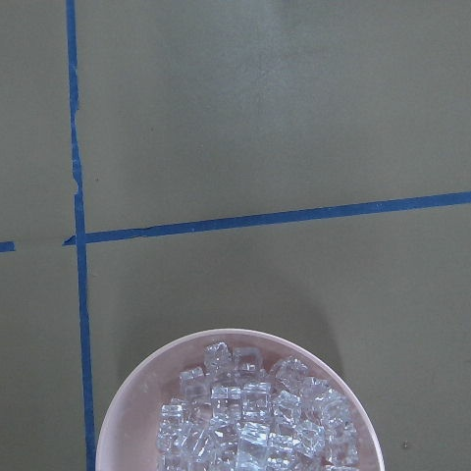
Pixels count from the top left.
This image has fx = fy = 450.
(1) How much distance separates the camera from the ice at (256, 392)?
Solution: Around 0.376m
(2) open gripper how much for the ice at (256, 392)?
Solution: Around 0.023m
(3) What's the depth to the pink bowl at (126, 448)?
Solution: Around 0.361m
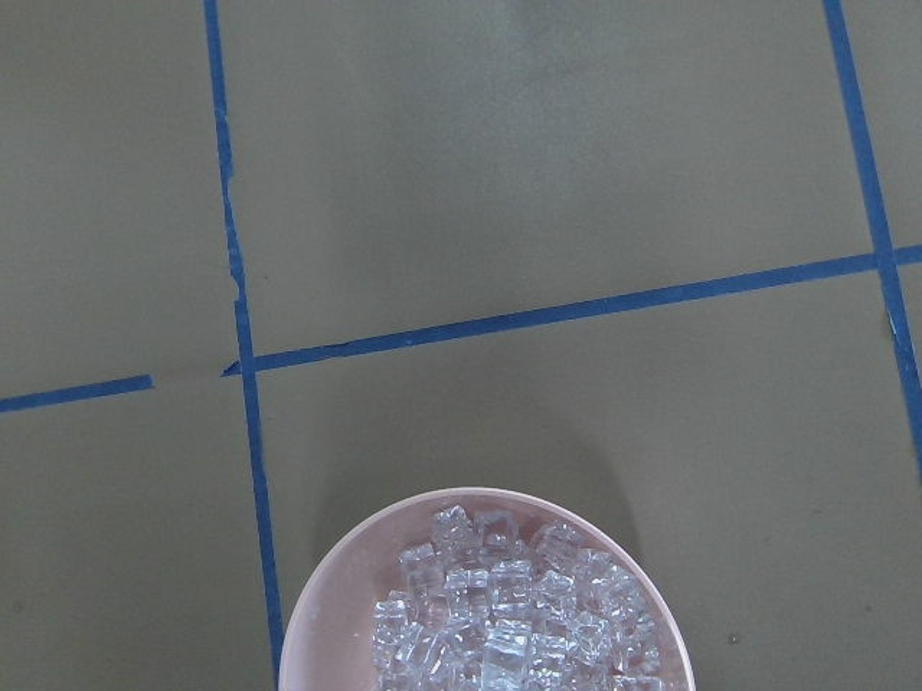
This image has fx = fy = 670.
(4) How much distance separates the camera from the ice at (510, 576)?
Solution: Around 0.378m
(5) What's the depth to the pink bowl at (327, 639)?
Solution: Around 0.364m
